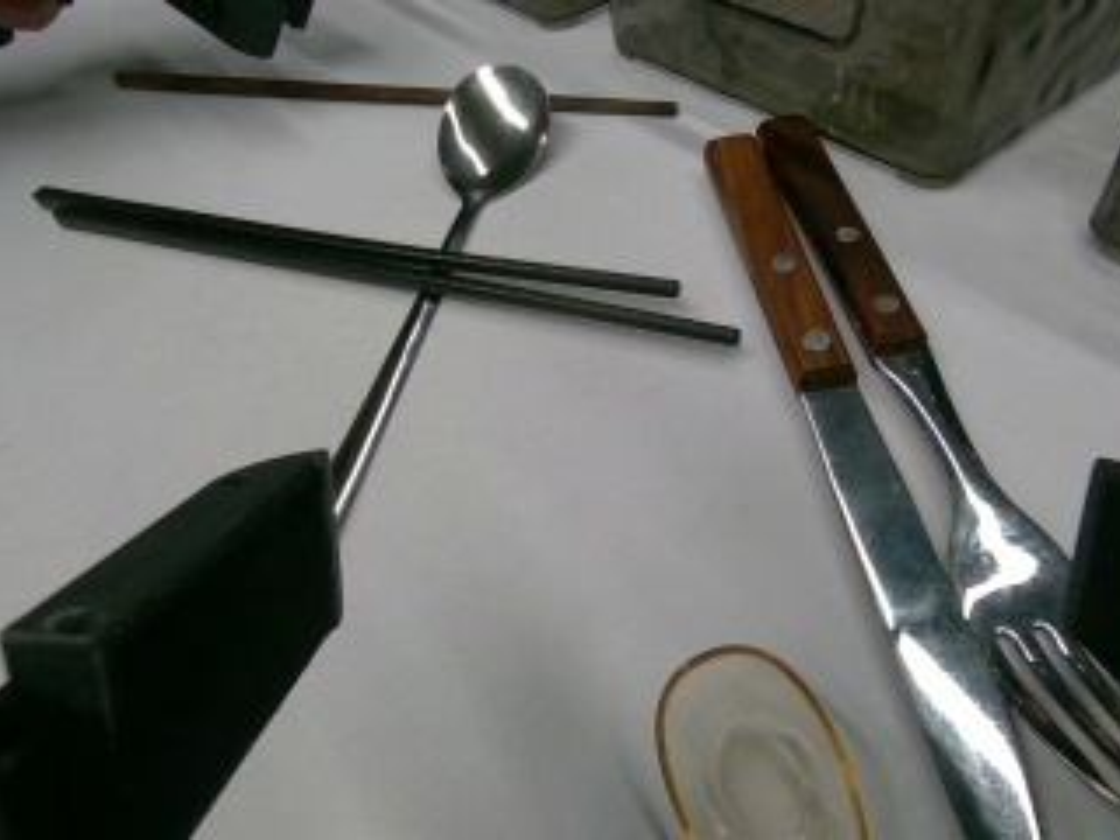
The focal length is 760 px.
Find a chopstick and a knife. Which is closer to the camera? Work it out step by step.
Chopstick: pixel (134, 78), depth: about 32.8 cm
Knife: pixel (939, 652), depth: about 12.7 cm
Depths: 12.7 < 32.8
Answer: knife
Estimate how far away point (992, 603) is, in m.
0.131
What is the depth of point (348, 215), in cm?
24.0
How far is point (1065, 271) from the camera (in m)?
0.184
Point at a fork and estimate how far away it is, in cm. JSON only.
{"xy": [1006, 558], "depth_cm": 13.6}
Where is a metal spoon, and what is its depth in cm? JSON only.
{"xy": [495, 113], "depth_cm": 23.8}
